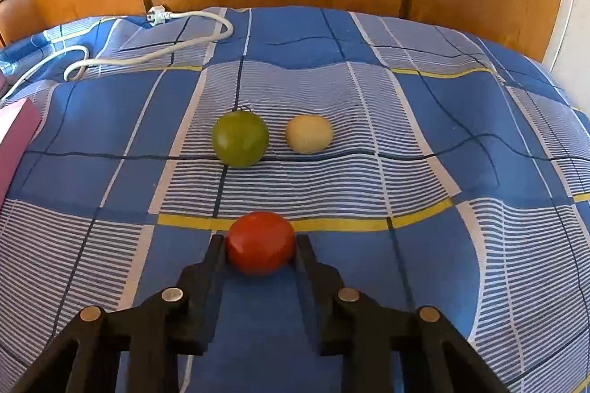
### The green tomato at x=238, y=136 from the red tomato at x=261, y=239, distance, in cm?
The green tomato at x=238, y=136 and the red tomato at x=261, y=239 sit about 6.2 cm from each other.

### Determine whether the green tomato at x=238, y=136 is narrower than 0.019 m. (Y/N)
N.

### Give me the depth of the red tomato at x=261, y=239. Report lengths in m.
The red tomato at x=261, y=239 appears at a camera distance of 0.110 m.

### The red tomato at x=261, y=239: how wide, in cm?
The red tomato at x=261, y=239 has a width of 2.9 cm.

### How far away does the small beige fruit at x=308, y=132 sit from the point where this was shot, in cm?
The camera is separated from the small beige fruit at x=308, y=132 by 15.7 cm.

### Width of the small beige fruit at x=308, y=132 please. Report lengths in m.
Edge to edge, the small beige fruit at x=308, y=132 spans 0.028 m.

